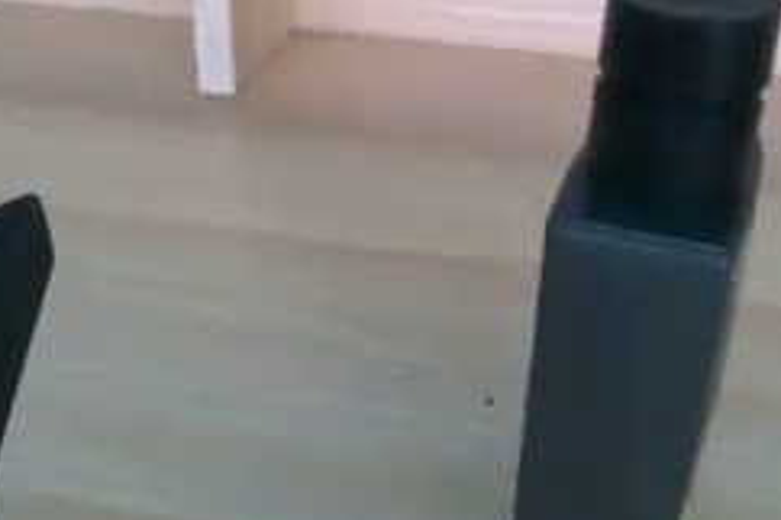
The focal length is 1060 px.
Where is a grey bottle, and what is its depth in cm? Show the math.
Position in the image: (650, 379)
Opposite edges: (539, 273), (732, 313)
Size in the image = √((732 − 539)² + (313 − 273)²) = 197 px
Real size ≈ 3.4 cm
Distance from the camera = focal length × real size ÷ size in the image = 1060 × 3.4 ÷ 197 = 18.3 cm
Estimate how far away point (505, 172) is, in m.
0.435
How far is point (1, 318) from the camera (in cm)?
10.7
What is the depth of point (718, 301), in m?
0.182
